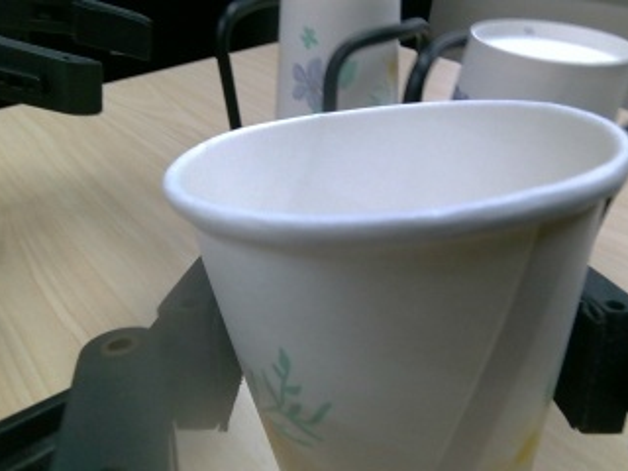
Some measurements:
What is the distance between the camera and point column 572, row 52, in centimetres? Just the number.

12.7

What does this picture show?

A white paper cup with a printed plant design is held between dark gripper fingers above a light wood-grain table, with more pale cups and curved black rods behind it.

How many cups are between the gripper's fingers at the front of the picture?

Just one

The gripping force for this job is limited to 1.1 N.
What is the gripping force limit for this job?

The gripping force limit is 1.1 N.

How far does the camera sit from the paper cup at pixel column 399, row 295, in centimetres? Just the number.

4.6

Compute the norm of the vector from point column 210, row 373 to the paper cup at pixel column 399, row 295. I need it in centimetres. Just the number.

4.0

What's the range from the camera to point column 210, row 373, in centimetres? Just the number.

7.2

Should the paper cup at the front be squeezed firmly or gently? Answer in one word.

Gently

